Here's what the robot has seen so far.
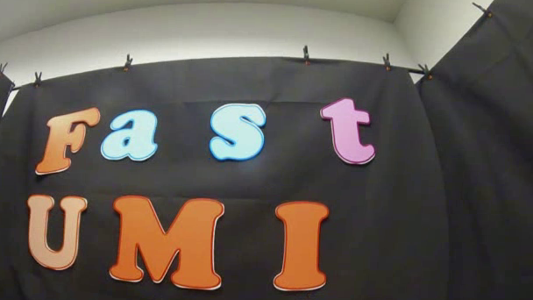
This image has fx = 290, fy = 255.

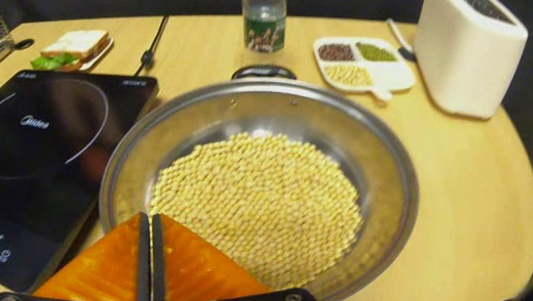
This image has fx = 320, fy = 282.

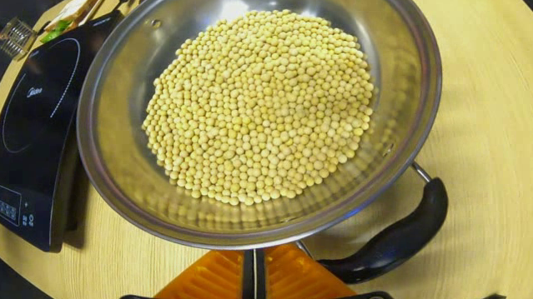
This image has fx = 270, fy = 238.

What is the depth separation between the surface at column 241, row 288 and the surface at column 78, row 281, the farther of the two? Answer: 0.125 m
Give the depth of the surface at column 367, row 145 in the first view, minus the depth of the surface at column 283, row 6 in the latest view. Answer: 0.636 m
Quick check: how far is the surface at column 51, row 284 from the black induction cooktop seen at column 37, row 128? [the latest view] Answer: 0.229 m
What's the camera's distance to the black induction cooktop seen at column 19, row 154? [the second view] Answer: 0.258 m
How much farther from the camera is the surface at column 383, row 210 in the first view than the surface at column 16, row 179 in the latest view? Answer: 0.548 m
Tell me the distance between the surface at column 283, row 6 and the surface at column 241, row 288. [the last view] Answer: 0.242 m
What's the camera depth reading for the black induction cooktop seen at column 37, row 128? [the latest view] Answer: 0.249 m
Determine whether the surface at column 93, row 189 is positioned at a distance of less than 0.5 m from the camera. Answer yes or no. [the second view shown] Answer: yes
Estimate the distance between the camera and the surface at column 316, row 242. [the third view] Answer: 0.194 m
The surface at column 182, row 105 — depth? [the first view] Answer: 0.874 m
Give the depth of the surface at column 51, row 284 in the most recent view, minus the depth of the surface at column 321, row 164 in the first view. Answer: -0.598 m
